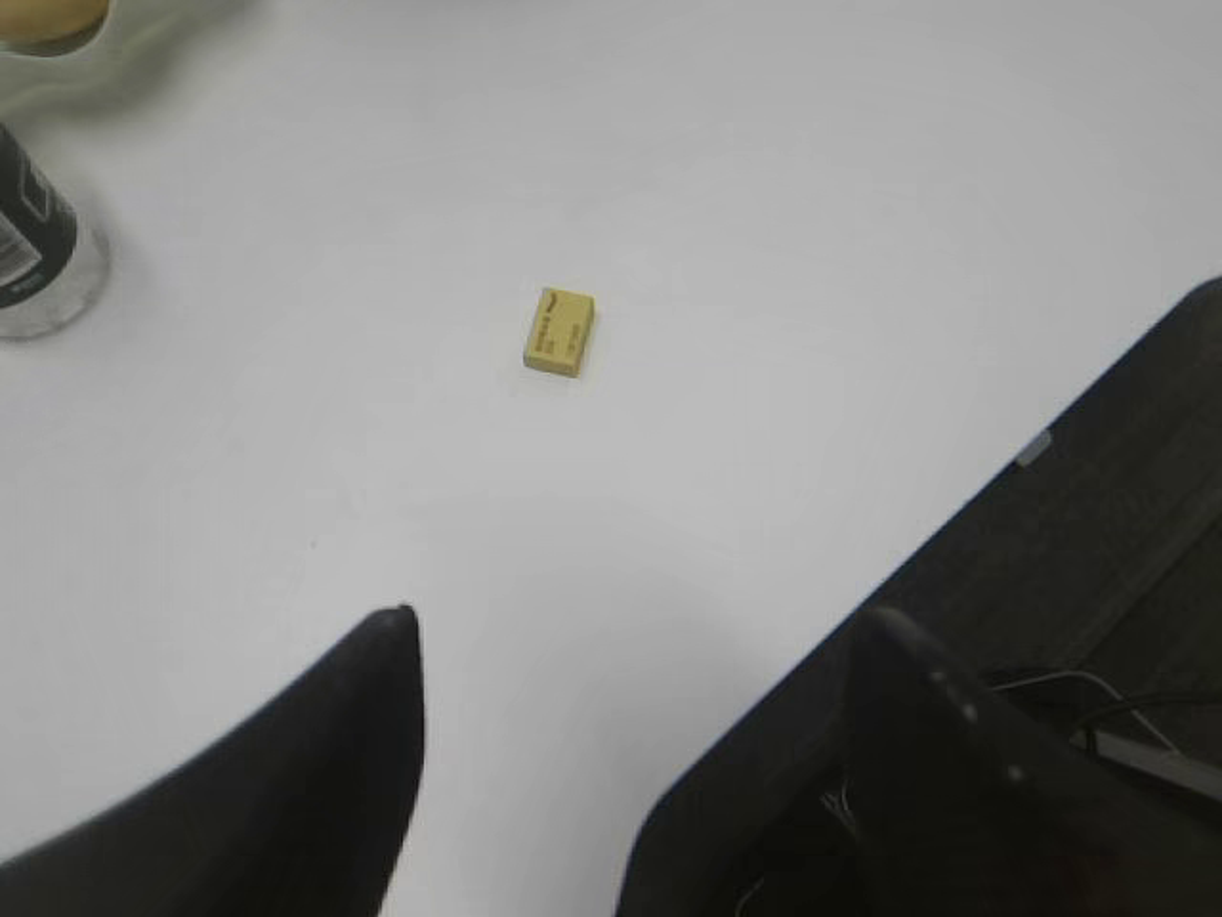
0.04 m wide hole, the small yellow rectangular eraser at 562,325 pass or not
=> Yes
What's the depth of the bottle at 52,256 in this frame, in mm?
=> 334 mm
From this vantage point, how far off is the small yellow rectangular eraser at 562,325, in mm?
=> 363 mm
